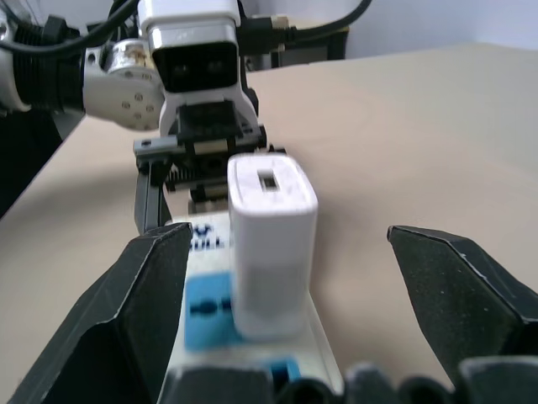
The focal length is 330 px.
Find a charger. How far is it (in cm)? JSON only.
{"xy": [271, 195], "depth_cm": 9.6}
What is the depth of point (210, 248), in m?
0.146
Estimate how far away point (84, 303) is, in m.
0.061
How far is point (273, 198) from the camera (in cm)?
9.5
